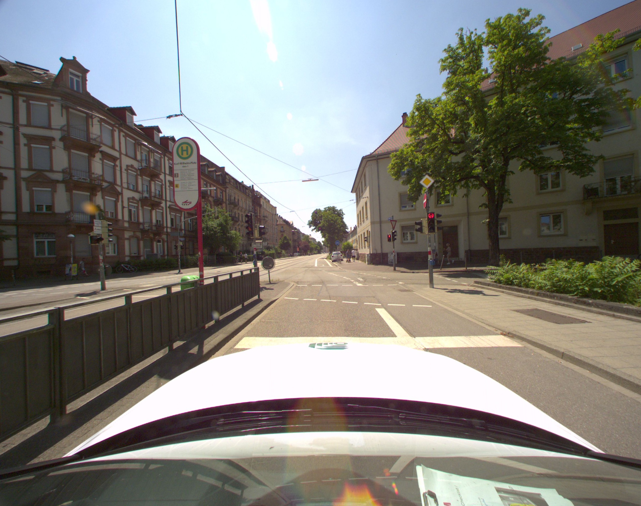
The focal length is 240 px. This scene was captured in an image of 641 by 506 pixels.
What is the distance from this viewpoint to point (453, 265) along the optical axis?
17637 millimetres

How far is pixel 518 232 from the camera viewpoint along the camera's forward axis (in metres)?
17.9

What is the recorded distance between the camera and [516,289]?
24.4 ft

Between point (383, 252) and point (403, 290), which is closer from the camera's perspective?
point (403, 290)

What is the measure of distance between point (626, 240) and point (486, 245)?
7.13 meters

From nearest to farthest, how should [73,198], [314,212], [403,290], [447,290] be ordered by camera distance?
[447,290] → [403,290] → [73,198] → [314,212]

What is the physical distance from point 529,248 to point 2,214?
41.0m

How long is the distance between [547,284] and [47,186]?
33477 millimetres

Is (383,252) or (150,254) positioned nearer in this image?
(383,252)

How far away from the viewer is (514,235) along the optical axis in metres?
18.1

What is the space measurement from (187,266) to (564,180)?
120 feet

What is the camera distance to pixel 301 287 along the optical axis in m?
10.5

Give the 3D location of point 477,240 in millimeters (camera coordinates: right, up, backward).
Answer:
(12391, 910, -19421)

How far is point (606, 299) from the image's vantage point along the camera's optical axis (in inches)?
209

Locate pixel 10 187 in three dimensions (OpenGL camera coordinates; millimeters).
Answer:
(-25664, 5145, -19586)

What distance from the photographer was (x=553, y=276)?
21.7 ft

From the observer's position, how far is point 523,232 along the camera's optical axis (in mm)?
17759

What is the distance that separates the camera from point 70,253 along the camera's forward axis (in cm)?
2098

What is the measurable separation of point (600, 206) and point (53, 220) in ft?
135

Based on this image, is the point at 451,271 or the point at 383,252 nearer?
the point at 451,271

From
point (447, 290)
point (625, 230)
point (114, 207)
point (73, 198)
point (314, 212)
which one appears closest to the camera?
point (447, 290)

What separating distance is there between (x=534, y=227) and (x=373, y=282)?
14282mm

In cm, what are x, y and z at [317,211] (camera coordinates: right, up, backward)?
(-197, 1077, -6484)
